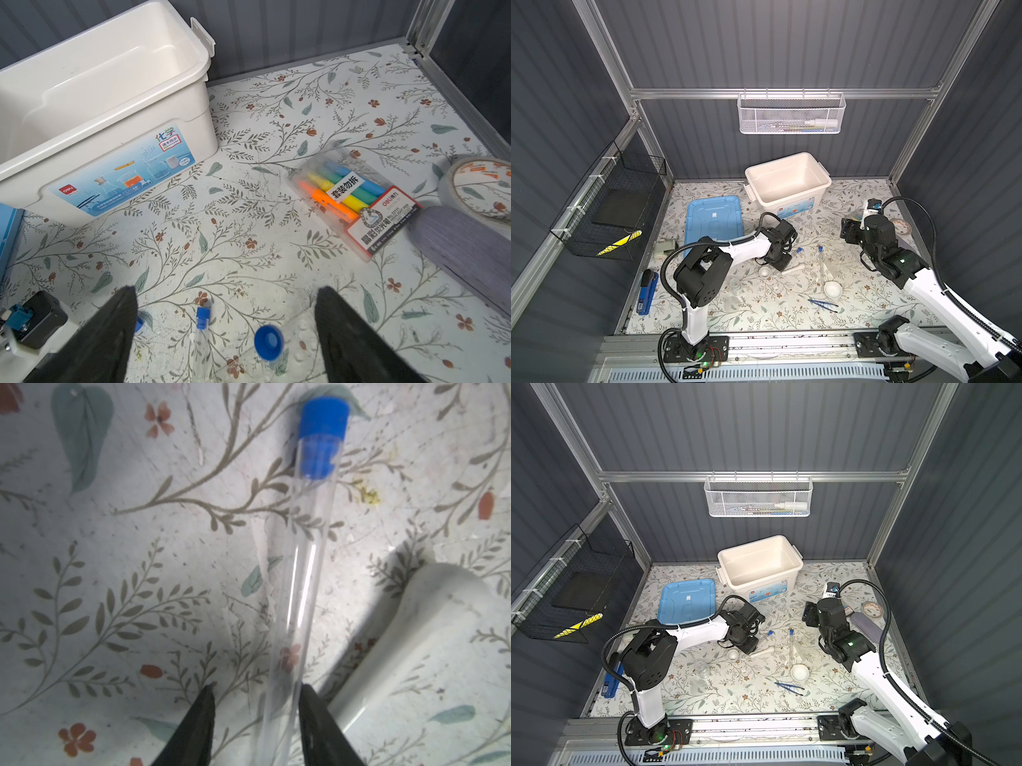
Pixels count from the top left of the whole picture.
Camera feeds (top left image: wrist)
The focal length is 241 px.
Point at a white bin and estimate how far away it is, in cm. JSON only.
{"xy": [81, 110], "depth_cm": 45.2}
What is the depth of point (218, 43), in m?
0.502
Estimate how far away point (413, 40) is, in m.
0.502
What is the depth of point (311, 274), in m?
0.293
